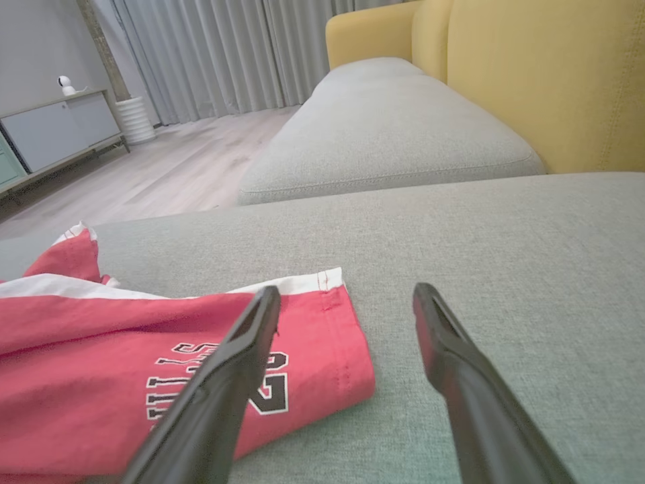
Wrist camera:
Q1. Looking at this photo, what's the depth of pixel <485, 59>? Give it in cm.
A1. About 87.6 cm

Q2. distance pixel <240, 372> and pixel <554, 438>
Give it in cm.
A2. About 14.3 cm

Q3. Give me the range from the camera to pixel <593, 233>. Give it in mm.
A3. About 245 mm

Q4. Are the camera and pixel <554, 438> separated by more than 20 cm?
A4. No

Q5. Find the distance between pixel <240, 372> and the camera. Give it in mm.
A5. About 76 mm

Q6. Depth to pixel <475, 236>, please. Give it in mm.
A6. About 264 mm

